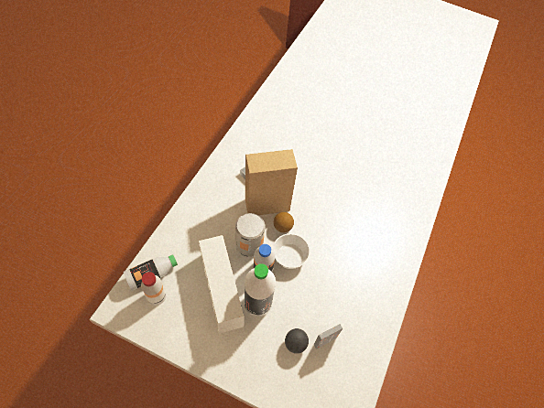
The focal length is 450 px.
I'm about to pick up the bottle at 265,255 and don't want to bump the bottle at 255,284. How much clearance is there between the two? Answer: 3.7 cm
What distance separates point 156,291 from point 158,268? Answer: 8.1 cm
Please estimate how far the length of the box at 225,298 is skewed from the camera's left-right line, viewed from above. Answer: 74°
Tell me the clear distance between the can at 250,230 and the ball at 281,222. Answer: 4.2 cm
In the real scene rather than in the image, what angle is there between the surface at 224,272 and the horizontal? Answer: 0°
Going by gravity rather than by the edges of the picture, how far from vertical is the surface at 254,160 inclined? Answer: 90°
